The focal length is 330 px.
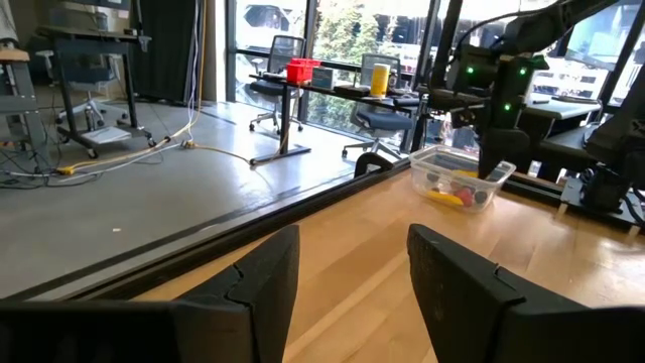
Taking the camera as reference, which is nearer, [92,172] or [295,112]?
[92,172]

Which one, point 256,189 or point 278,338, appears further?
point 256,189

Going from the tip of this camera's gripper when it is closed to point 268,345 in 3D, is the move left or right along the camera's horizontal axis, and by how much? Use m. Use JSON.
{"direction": "left", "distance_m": 0.023}

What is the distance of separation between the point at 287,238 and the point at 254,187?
256.0 cm

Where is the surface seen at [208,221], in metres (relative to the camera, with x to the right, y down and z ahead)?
(-0.739, 0.228, 2.049)

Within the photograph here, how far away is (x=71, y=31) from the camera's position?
98.71 inches

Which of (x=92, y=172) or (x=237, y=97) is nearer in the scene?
(x=92, y=172)

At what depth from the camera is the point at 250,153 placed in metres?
3.232

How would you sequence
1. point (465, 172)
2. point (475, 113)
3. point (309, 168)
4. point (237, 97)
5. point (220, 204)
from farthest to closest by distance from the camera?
point (237, 97) → point (309, 168) → point (220, 204) → point (465, 172) → point (475, 113)

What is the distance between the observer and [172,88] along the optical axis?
4508 millimetres

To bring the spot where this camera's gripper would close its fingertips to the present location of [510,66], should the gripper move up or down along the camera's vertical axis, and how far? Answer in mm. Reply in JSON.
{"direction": "up", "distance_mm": 212}

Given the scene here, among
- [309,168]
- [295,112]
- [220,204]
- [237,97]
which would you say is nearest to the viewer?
[220,204]

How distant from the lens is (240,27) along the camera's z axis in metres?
4.565

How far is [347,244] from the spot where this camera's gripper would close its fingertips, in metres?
0.340

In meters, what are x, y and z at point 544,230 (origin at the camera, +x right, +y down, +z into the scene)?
(0.371, 0.077, 0.547)

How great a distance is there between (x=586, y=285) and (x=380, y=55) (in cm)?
295.7

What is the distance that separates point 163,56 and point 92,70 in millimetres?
1310

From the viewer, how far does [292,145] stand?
11.946 feet

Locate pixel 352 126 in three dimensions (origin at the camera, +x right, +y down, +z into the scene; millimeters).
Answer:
(333, -731, 4081)

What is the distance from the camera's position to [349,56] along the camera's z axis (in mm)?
3667

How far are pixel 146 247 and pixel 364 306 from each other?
1708 mm

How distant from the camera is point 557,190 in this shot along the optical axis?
27.24 inches

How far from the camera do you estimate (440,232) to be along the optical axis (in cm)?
50.3

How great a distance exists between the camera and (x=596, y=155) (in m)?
0.600

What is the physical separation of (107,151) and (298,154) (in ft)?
5.704

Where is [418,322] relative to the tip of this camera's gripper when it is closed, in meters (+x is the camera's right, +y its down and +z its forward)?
(0.085, 0.120, 0.220)

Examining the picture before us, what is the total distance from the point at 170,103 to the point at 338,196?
15.735 ft
